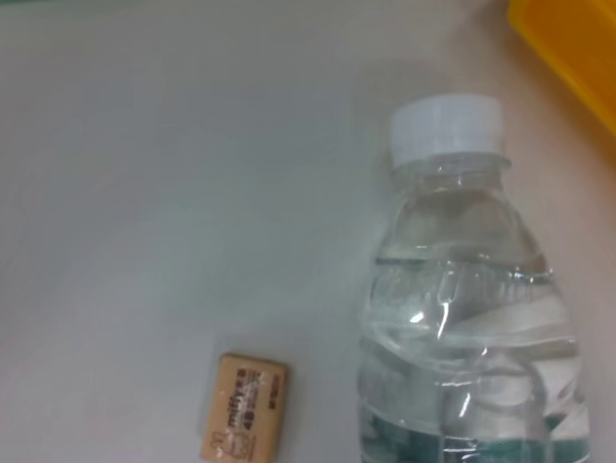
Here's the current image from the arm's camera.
Prompt: What is the depth value of the point at column 270, row 77? Use a full sentence.
Response: In this image, the depth of the point at column 270, row 77 is roughly 20.9 cm.

Prompt: So how far is the point at column 267, row 302 from the point at column 266, row 281? Use a full sentence.
Response: The distance separating the point at column 267, row 302 and the point at column 266, row 281 is roughly 0.7 cm.

Prompt: How far from the camera would you say the point at column 204, row 106 is? Use a full sentence.
Response: Looking through the camera, the point at column 204, row 106 is about 21.0 cm away.

Prompt: Measure the straight-line distance from the point at column 380, row 168 to the point at column 270, row 77. Use a full sentence.
Response: The actual distance between the point at column 380, row 168 and the point at column 270, row 77 is close to 5.0 cm.

Prompt: What's the distance to the point at column 266, row 281 from the camera position? Use a full sentence.
Response: Looking through the camera, the point at column 266, row 281 is about 20.1 cm away.

Prompt: distance the point at column 204, row 106 and the point at column 605, row 410
Use a full sentence.
Response: The real-world distance between the point at column 204, row 106 and the point at column 605, row 410 is approximately 16.4 cm.

